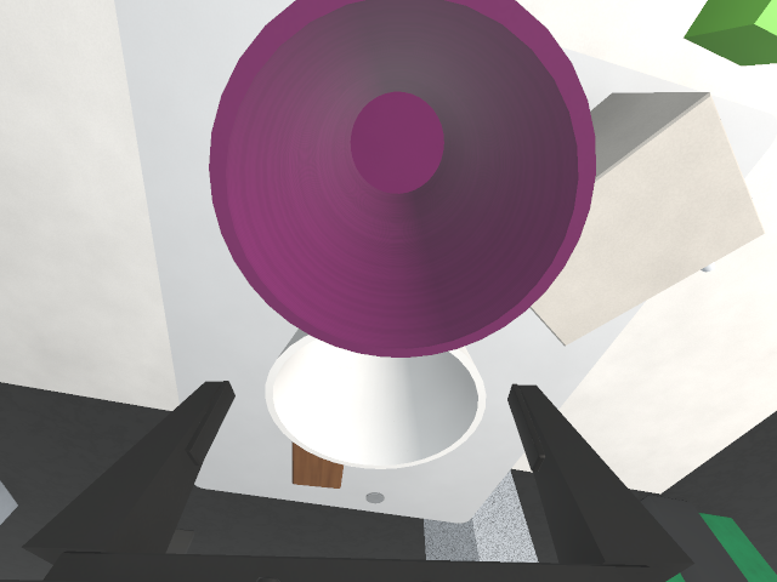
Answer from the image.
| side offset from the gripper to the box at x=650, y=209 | right 4.0 inches |
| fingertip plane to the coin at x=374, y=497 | 2.7 inches |
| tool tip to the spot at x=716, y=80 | 8.0 inches |
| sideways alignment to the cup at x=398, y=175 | right 0.4 inches |
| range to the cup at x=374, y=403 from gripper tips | 2.1 inches |
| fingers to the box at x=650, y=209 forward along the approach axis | 1.3 inches |
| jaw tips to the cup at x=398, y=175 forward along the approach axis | 3.3 inches |
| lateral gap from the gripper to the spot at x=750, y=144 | right 7.1 inches |
